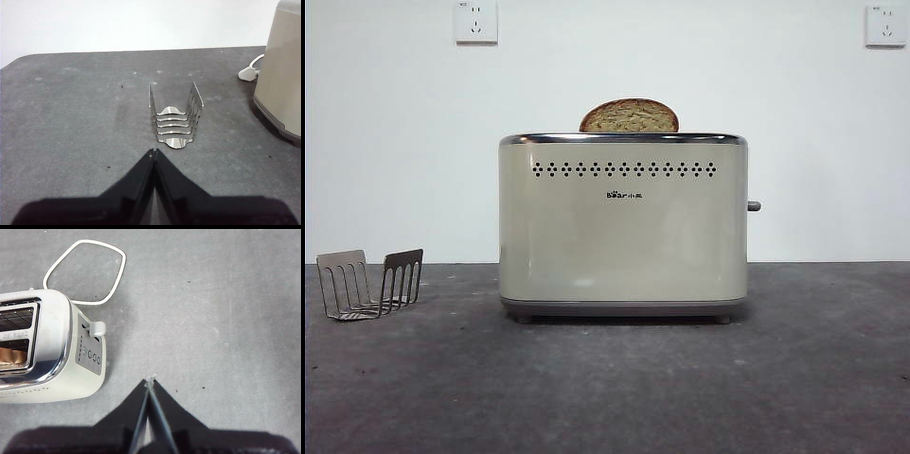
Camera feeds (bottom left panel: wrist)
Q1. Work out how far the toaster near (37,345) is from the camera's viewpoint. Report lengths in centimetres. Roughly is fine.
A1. 33 cm

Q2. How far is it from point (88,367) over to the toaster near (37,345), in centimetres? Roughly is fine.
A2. 9 cm

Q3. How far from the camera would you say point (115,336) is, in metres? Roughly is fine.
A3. 0.52 m

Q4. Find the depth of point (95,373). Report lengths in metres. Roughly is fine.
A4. 0.42 m

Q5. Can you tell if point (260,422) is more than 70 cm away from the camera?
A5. nope

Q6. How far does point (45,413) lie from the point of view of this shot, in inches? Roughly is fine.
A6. 19 in

